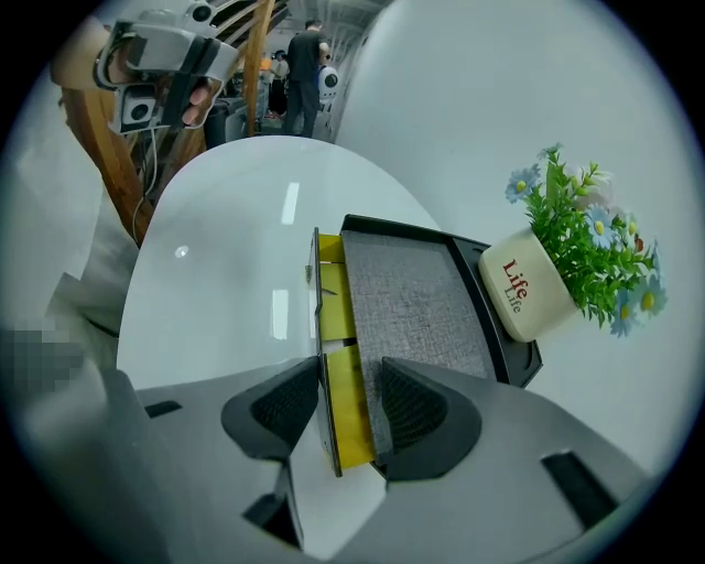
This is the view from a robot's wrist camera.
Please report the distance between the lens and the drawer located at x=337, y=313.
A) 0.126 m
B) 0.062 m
A

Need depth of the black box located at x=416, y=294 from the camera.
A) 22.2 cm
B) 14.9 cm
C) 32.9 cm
B

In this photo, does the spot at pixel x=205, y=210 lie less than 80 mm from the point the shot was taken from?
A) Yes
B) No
B

